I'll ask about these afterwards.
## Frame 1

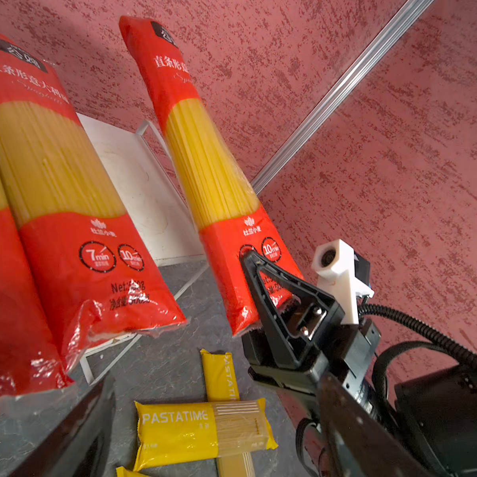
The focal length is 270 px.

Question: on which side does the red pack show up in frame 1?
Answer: left

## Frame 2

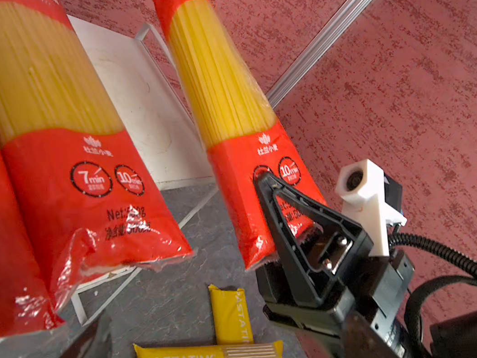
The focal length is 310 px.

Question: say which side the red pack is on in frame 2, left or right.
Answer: left

